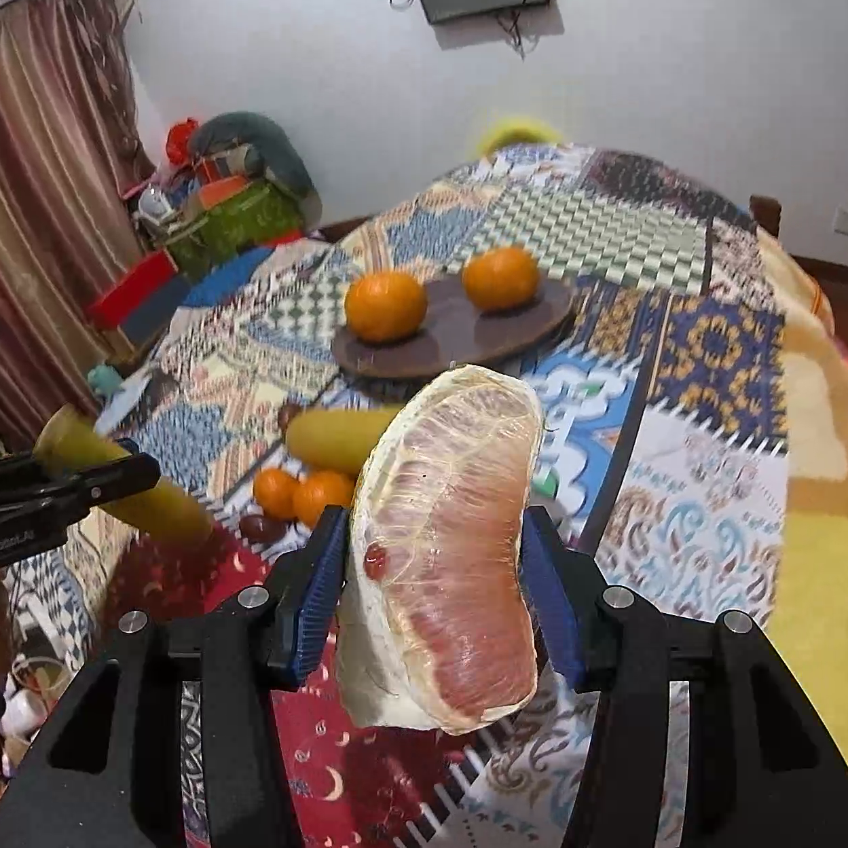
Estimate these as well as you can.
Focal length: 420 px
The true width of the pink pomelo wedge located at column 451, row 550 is 4.5cm.
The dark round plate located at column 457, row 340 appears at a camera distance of 31.9cm.
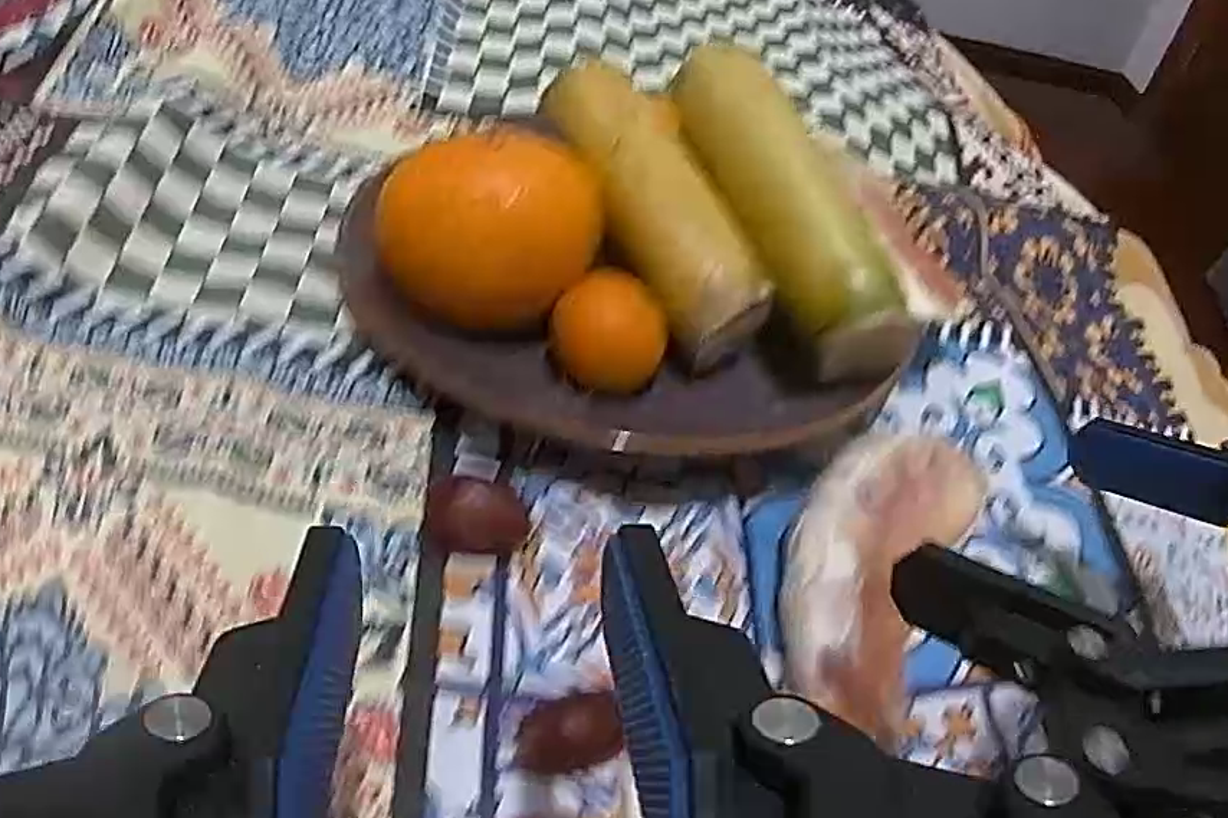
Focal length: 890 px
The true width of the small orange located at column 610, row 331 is 3.5cm.
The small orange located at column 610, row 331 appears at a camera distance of 23.8cm.
